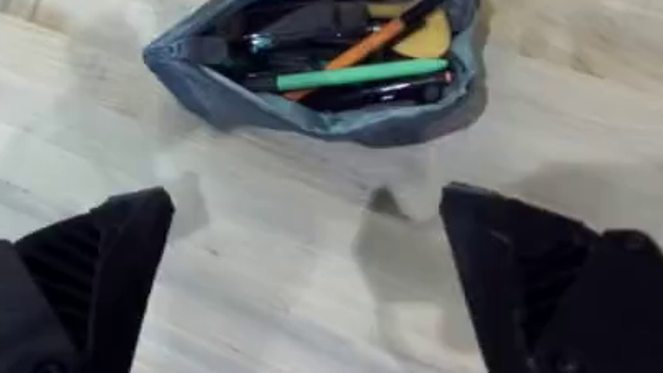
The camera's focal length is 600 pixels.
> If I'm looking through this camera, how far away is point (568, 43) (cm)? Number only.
40.3
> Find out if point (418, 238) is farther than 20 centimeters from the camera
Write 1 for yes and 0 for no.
1
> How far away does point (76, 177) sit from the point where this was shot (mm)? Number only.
494
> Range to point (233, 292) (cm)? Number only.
46.1
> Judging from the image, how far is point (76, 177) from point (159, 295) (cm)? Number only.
12.4
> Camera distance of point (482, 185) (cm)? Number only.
41.7
